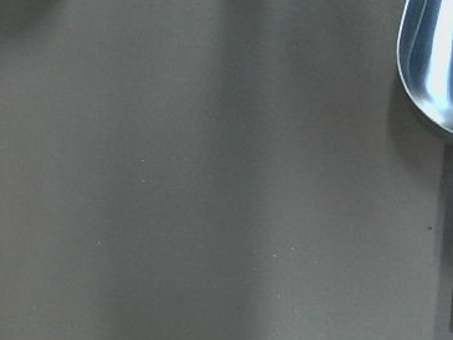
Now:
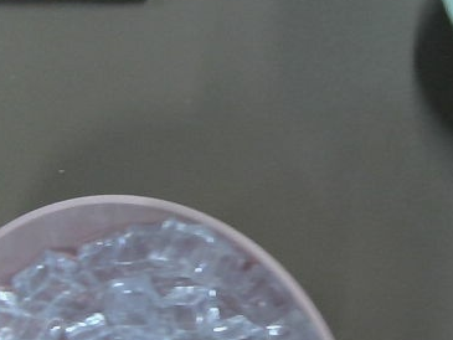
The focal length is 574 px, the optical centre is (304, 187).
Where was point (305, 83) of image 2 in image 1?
out of view
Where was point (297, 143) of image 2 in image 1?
out of view
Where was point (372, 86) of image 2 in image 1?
out of view
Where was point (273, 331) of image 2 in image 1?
out of view
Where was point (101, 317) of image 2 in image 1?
out of view
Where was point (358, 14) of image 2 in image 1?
out of view
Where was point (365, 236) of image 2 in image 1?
out of view
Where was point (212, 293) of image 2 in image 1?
out of view
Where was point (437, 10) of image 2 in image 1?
out of view
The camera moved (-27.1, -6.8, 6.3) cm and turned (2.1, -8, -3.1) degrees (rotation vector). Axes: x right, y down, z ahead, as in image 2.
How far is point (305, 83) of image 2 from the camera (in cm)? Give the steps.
In image 1: out of view, so can't triangulate
Depth ≈ 32.4 cm
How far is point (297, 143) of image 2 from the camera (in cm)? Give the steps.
In image 1: out of view, so can't triangulate
Depth ≈ 32.3 cm
